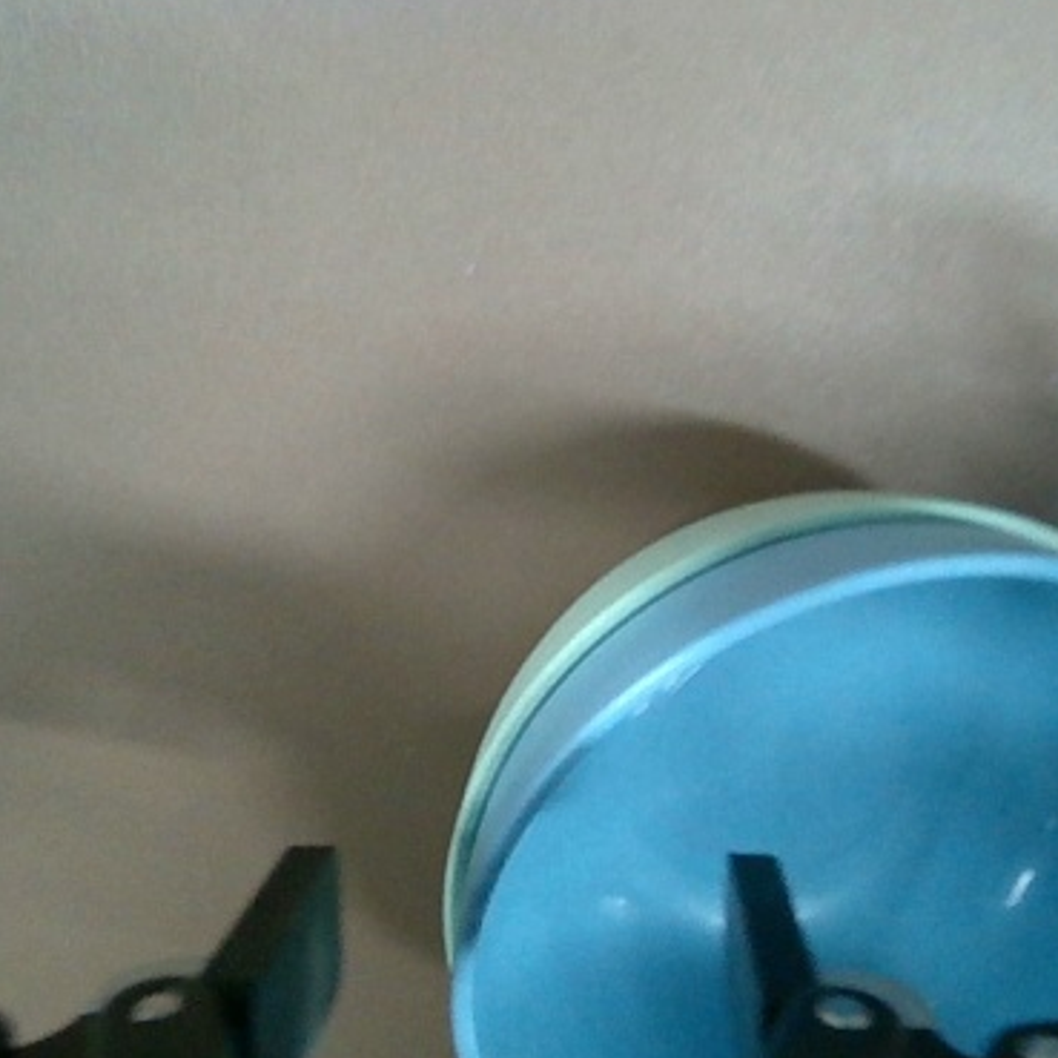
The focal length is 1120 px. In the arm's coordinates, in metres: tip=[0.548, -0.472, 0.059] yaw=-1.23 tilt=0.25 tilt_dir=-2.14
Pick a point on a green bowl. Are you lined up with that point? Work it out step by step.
Green bowl: at (795, 520)
Where the gripper would land: (521, 893)
Offset right in the picture ~ 0.042 m
Offset up in the picture ~ 0.061 m
Picture right, in the arm's axes = (cos(yaw), sin(yaw)) = (cos(-1.23), sin(-1.23)) = (0.334, -0.942)
Picture up, in the arm's axes = (-sin(yaw), cos(yaw)) = (0.942, 0.334)
Move = offset right * picture right + offset up * picture up = 0.042 * (0.334, -0.942) + 0.061 * (0.942, 0.334) = (0.071, -0.019) m
Goal = tip + move = (0.548, -0.472) + (0.071, -0.019) = (0.619, -0.491) m
Distance to move = sqrt(0.071**2 + (-0.019)**2) = 0.073 m
Lined up (within 0.02 m)? 0.073 >= 0.02, so no
